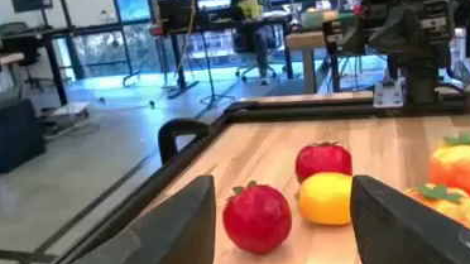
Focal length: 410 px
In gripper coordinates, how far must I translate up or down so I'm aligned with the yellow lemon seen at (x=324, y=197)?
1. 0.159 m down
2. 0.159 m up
1.
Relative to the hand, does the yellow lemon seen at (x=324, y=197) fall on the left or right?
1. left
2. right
2.
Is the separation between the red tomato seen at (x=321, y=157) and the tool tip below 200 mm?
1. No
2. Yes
1.
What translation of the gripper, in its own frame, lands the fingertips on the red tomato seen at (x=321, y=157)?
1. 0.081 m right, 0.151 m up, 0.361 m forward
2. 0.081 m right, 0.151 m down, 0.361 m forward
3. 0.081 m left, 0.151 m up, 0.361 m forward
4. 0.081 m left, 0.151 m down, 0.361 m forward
2.
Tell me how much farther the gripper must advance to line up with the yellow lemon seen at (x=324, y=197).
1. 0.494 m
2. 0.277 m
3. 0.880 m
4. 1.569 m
2.
